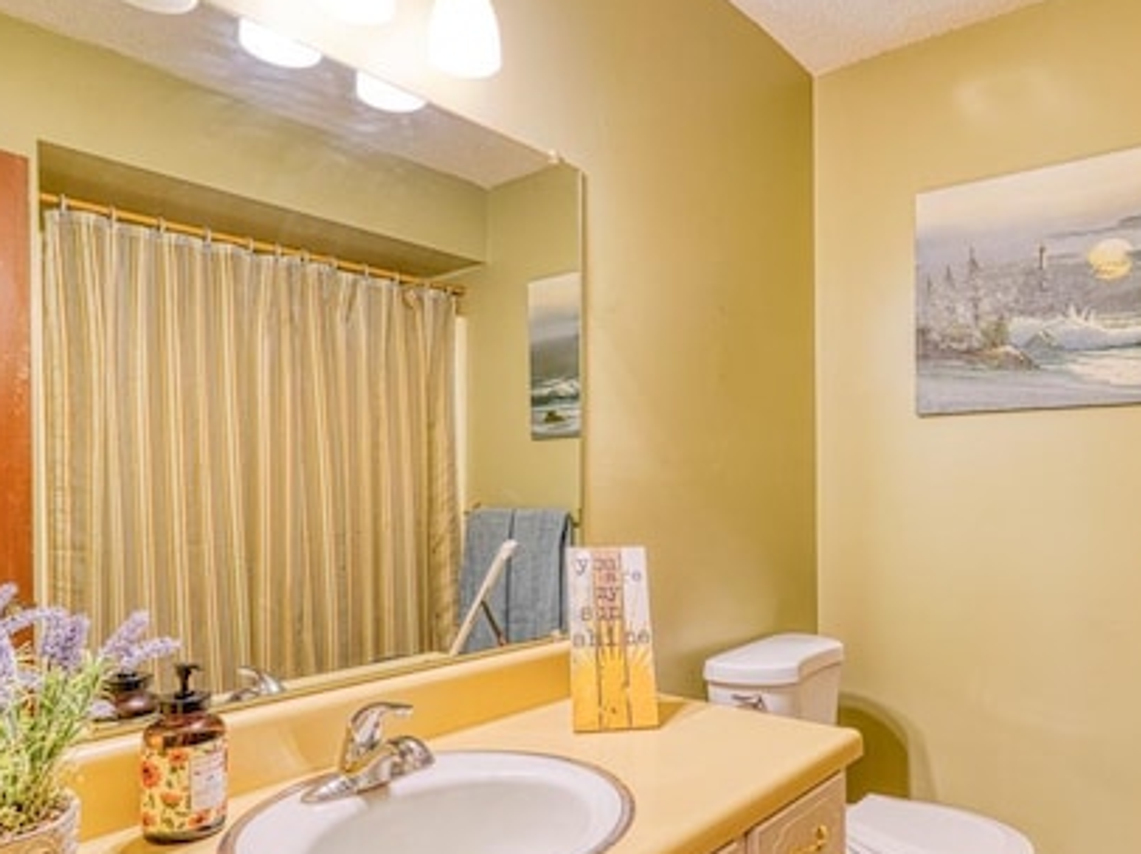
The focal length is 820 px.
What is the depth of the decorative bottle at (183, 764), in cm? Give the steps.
Edge pixels: (184, 662), (183, 842)
Actual span ≈ 19.5 cm
Span in the image = sqrt((184 - 183)^2 + (842 - 662)^2) = 180 px
Distance = focal length * actual span / span in the image = 820 * 19.5 / 180 = 88.8 cm
